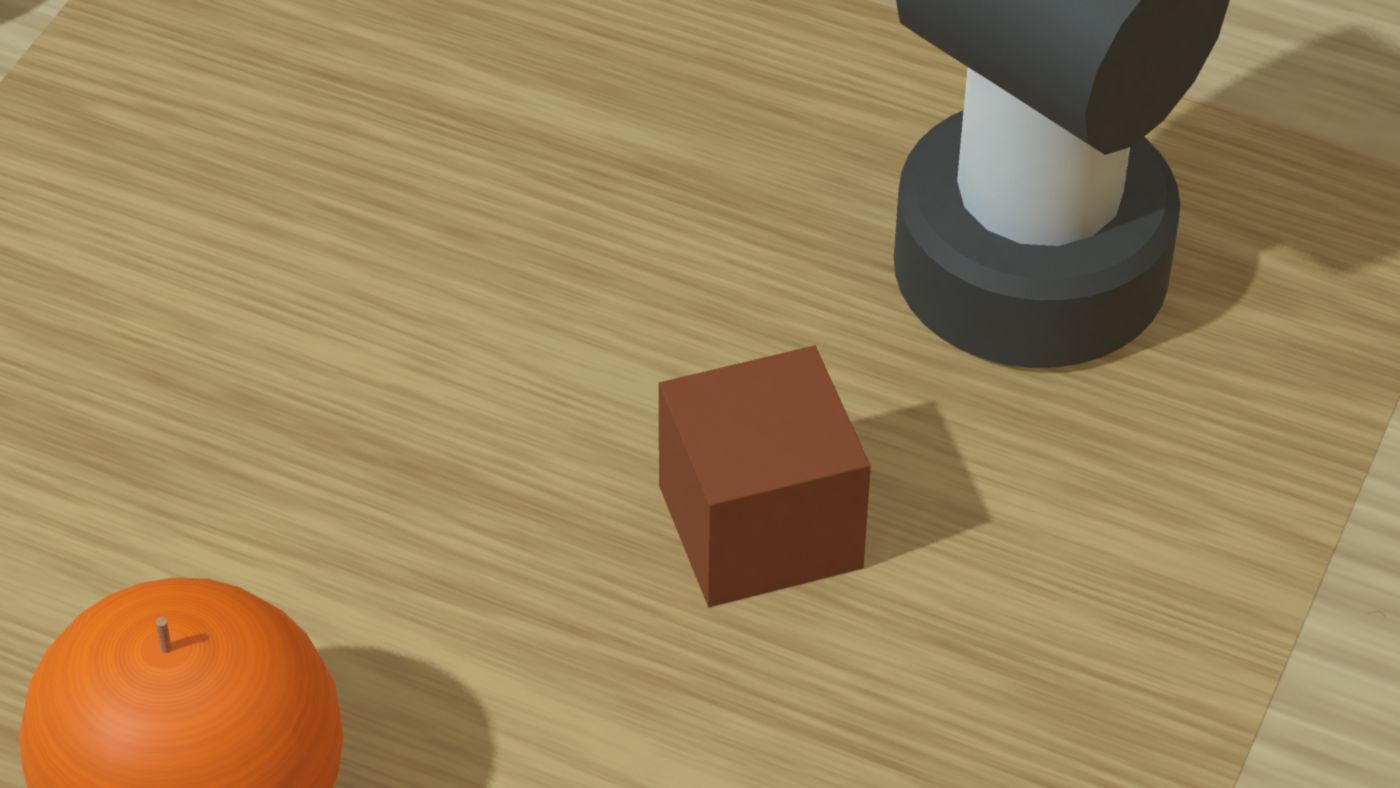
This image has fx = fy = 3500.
The depth of point x=1004, y=271 is 92 cm.
In camera coordinates, point x=727, y=419 has a depth of 88 cm.
The camera sees point x=956, y=190 at a depth of 94 cm.
